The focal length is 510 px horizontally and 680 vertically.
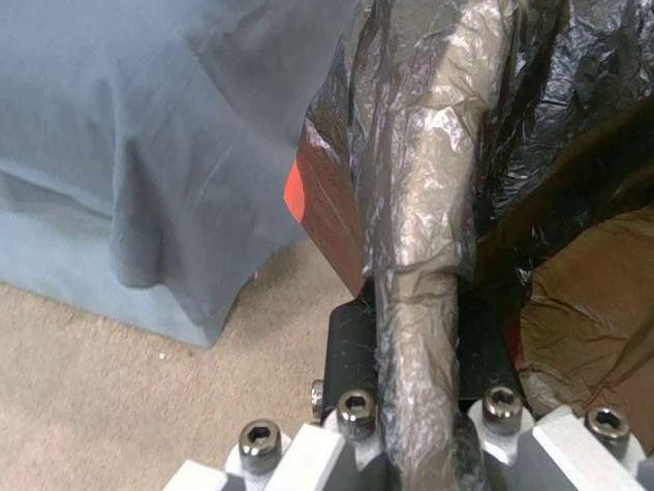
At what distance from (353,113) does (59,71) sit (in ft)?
0.973

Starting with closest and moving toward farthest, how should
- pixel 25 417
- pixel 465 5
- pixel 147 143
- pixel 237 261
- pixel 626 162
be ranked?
pixel 465 5, pixel 626 162, pixel 147 143, pixel 237 261, pixel 25 417

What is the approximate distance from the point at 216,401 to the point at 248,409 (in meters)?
0.037

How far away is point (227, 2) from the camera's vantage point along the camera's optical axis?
40.7 cm

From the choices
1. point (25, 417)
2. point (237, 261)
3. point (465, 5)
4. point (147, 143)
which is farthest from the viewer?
point (25, 417)

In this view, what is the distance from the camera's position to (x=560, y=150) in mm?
142

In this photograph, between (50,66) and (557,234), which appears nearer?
(557,234)

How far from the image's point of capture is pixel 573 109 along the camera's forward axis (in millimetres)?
135

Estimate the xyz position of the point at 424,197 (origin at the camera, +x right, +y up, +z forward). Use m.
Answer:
(0.021, 0.008, 0.110)

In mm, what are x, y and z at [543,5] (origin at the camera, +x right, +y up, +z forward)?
(55, 46, 125)

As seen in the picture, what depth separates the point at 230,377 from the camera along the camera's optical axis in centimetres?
56.0

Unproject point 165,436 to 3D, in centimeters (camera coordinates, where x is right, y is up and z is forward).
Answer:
(-16.6, -14.9, 53.9)

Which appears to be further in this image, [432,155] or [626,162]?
[626,162]

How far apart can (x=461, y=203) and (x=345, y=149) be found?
55 mm

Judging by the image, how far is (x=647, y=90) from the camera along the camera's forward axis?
13.4 centimetres

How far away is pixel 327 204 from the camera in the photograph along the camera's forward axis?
0.585ft

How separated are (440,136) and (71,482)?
0.545 m

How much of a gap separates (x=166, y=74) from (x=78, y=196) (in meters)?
0.115

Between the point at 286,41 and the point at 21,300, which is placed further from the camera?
the point at 21,300

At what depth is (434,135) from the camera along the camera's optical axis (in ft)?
0.368

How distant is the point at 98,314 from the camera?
63.0cm

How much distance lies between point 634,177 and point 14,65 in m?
0.392

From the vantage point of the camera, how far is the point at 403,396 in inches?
4.00
